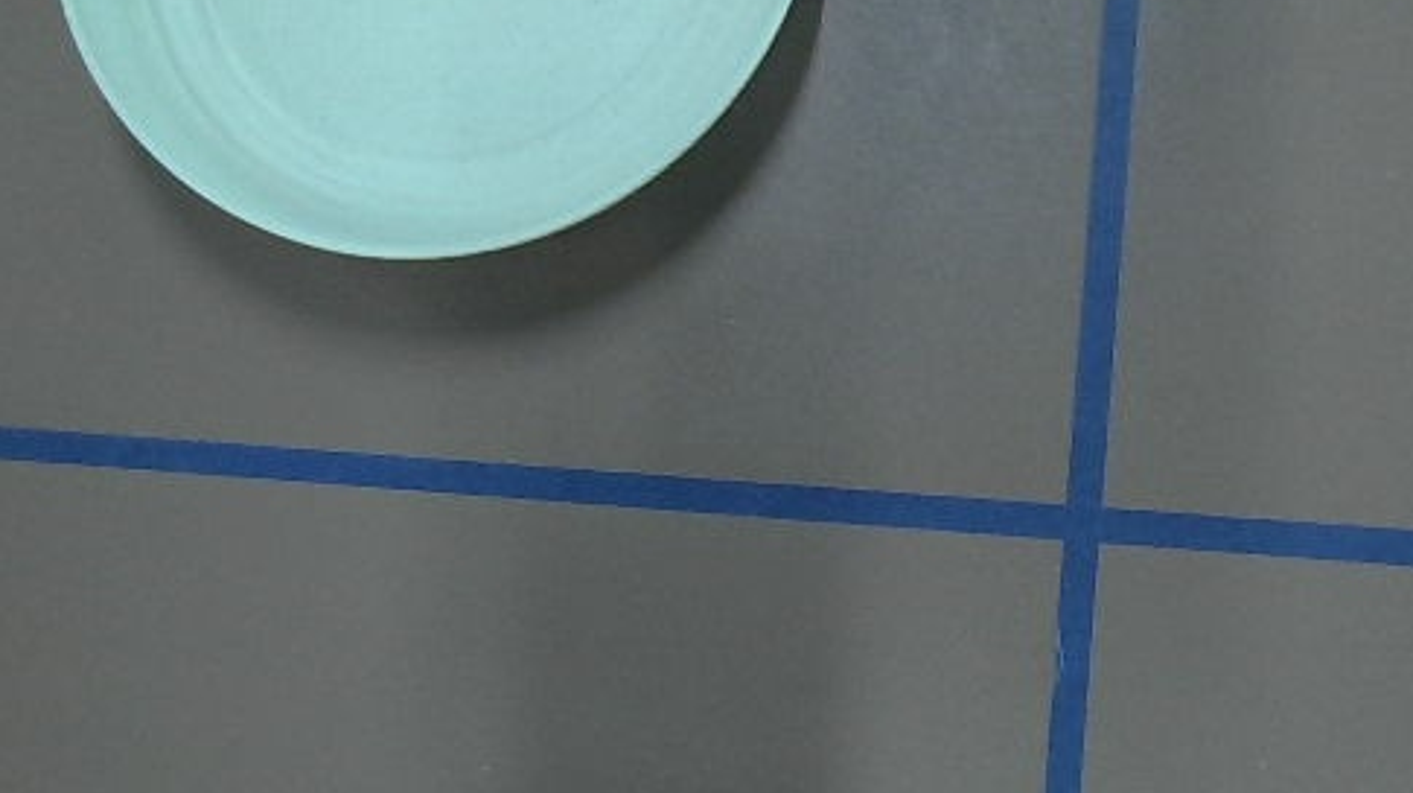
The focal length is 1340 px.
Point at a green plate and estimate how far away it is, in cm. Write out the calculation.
Location: (383, 56)
Opposite edges: (85, 59), (758, 59)
Size in pixels = 758 - 85 = 673 px
Real size ≈ 19.7 cm
Depth = focal length * real size / size in pixels = 1340 * 19.7 / 673 = 39.2 cm
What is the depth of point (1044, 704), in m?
0.388
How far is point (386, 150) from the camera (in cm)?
40.8
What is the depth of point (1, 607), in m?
0.419
